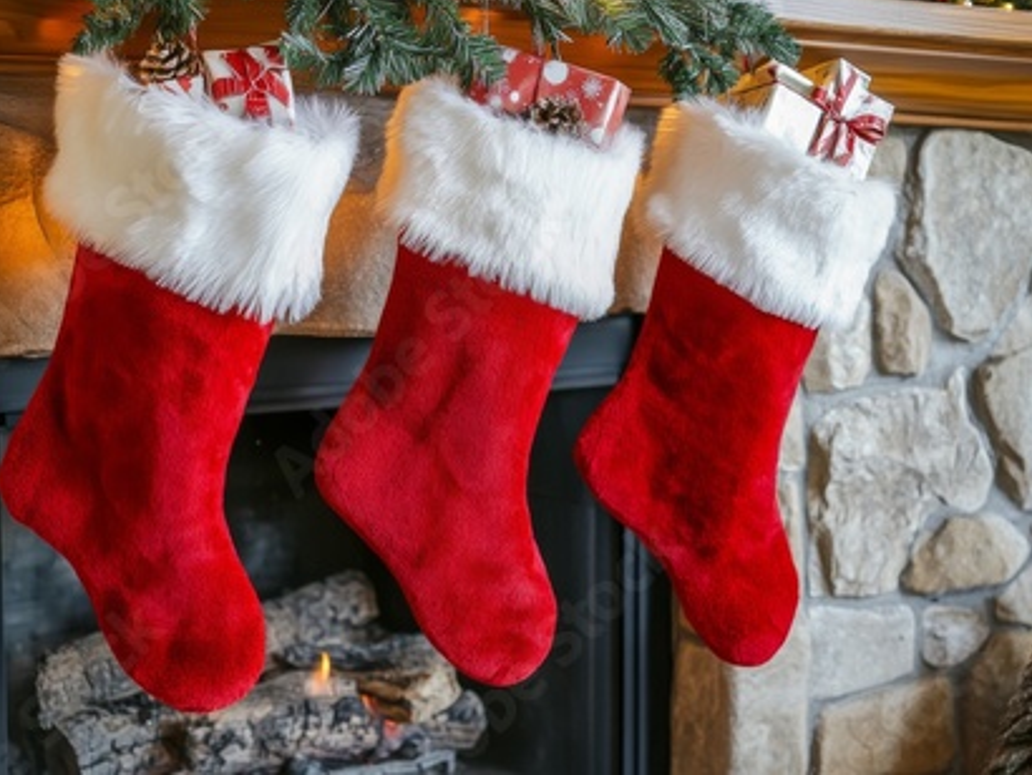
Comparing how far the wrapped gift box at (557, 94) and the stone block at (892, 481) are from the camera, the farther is the stone block.
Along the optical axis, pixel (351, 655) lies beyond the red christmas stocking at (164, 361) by 1.8 feet.
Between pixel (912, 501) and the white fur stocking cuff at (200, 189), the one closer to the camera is the white fur stocking cuff at (200, 189).
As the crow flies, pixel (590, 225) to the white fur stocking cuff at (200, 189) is 1.0 feet.
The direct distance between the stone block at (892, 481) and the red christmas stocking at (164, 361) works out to 2.6 feet.
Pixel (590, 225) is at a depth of 5.6 feet.
